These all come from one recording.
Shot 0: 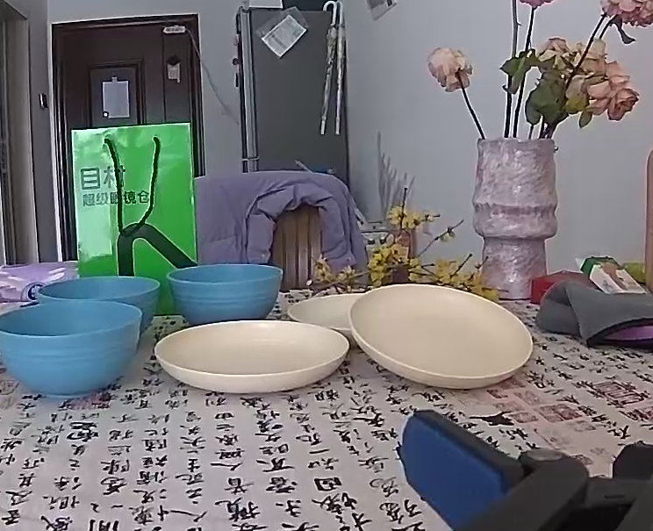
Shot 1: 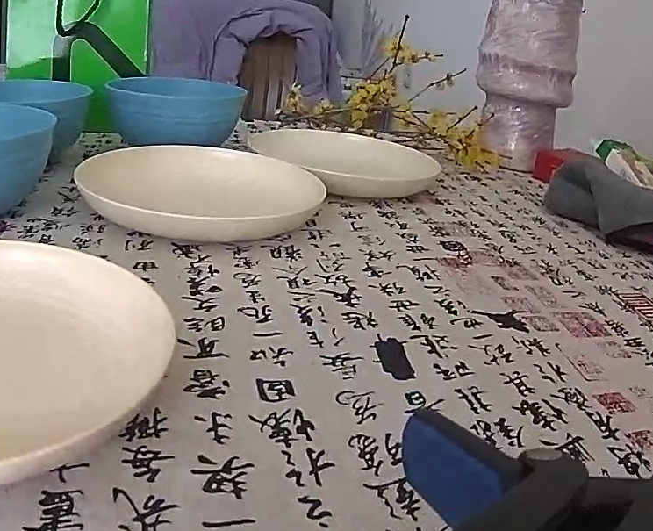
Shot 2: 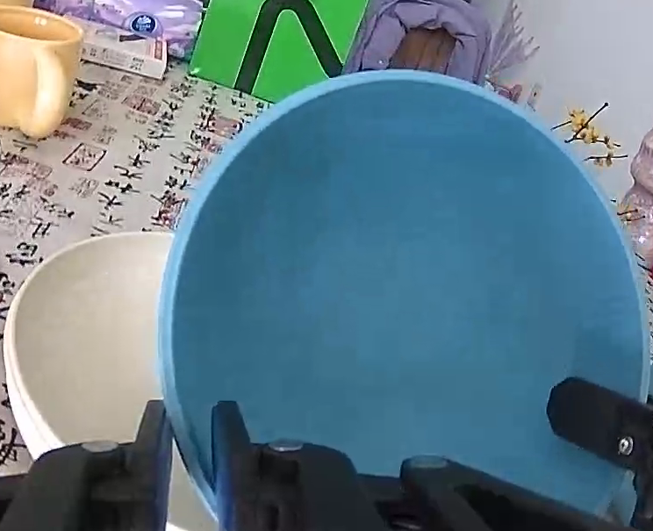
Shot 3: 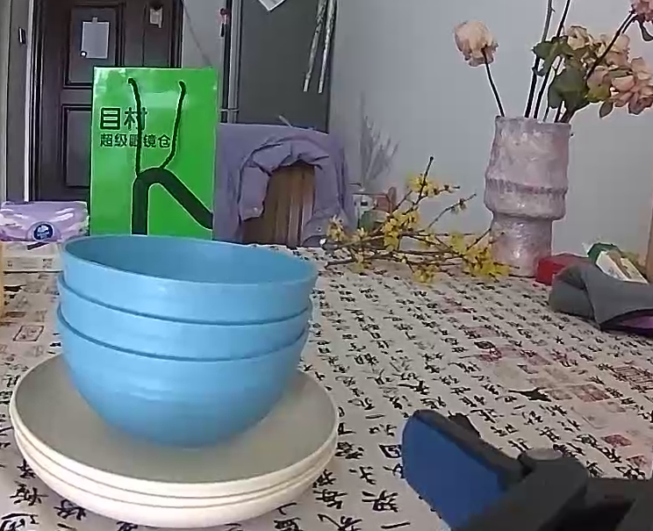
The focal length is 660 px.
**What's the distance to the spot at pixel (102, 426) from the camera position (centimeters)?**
around 41.4cm

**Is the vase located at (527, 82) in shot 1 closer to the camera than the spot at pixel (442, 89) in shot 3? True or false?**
true

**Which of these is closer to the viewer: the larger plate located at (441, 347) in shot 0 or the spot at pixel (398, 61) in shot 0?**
the larger plate located at (441, 347) in shot 0

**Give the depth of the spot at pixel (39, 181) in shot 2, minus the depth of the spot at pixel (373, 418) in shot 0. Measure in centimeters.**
-13.5cm

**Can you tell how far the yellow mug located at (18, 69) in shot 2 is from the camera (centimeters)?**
around 42.8cm

